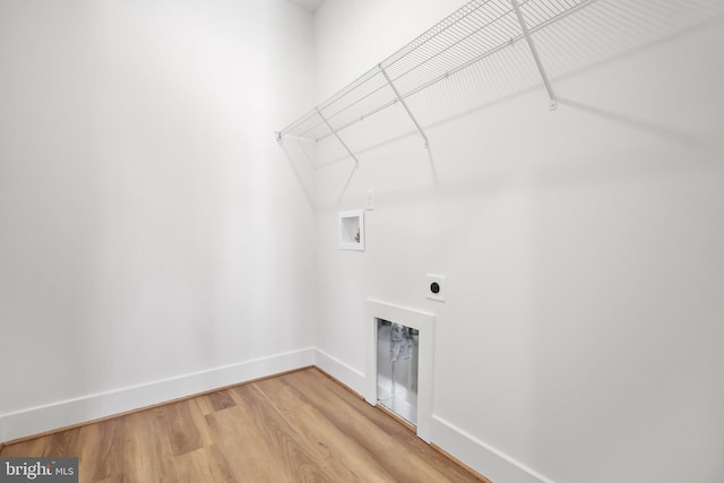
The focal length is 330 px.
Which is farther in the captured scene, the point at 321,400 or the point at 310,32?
the point at 310,32

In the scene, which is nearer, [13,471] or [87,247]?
[13,471]

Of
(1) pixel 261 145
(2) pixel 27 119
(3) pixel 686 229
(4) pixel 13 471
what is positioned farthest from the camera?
(1) pixel 261 145

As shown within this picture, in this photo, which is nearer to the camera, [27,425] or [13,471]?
[13,471]

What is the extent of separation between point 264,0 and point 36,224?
1996mm

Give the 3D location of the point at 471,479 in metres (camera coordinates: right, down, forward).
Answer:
(0.46, 1.00, 1.37)

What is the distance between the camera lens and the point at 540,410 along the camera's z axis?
118cm

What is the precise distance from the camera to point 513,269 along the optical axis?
4.11ft

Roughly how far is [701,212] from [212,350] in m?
2.42

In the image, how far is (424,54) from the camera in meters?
1.50

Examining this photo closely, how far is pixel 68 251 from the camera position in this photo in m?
1.72

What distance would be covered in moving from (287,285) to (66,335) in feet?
4.11

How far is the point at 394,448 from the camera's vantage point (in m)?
1.56

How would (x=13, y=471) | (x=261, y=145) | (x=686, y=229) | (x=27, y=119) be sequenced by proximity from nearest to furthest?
(x=686, y=229)
(x=13, y=471)
(x=27, y=119)
(x=261, y=145)

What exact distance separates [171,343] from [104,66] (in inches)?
64.2

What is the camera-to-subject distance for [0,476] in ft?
4.41

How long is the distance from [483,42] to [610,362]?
1.24 meters

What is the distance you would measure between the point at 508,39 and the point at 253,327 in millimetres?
2188

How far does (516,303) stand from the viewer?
1.25 metres

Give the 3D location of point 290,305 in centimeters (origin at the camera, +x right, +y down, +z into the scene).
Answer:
(-54, 49, 246)

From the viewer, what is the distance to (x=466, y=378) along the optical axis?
1.44m

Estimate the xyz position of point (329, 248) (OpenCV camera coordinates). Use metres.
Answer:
(-0.24, 0.05, 2.41)

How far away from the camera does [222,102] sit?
2.16 m
